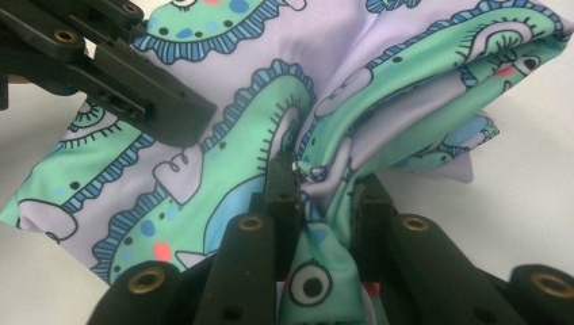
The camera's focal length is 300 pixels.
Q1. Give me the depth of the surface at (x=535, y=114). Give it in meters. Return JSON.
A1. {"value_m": 0.166}

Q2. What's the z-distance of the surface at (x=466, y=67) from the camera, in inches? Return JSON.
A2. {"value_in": 3.3}

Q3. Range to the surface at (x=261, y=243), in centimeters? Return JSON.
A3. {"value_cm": 6.3}

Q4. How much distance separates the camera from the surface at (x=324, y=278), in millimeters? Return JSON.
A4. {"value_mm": 66}

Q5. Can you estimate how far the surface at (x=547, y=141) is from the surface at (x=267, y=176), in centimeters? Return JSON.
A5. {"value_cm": 16.3}

